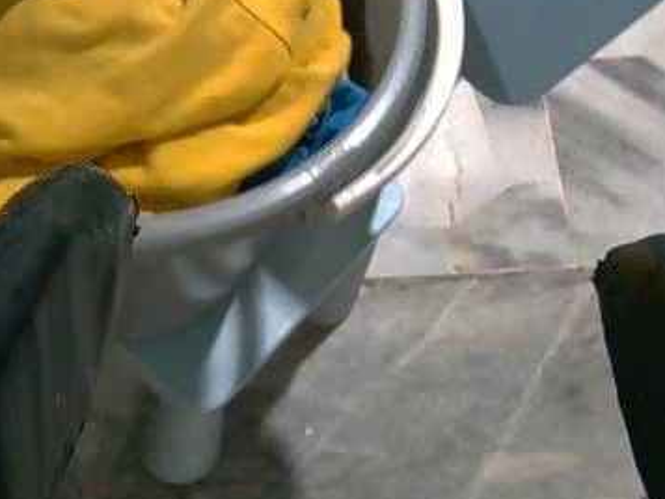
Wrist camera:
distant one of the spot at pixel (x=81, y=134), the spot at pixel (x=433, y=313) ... the spot at pixel (x=433, y=313)
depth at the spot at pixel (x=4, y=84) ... 27.6 cm
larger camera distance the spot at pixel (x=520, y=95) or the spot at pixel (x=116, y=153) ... the spot at pixel (x=520, y=95)
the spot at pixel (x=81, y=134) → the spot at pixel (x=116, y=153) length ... 2.0 cm
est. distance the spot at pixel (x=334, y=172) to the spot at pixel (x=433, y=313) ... 63.9 cm
